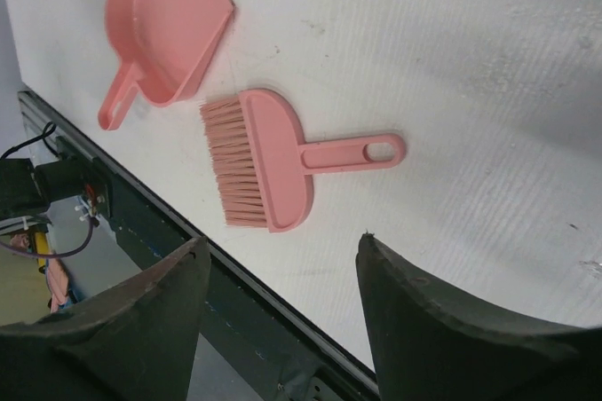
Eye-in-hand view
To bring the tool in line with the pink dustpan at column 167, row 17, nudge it left.
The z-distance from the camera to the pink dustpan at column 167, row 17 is thirty-six centimetres.
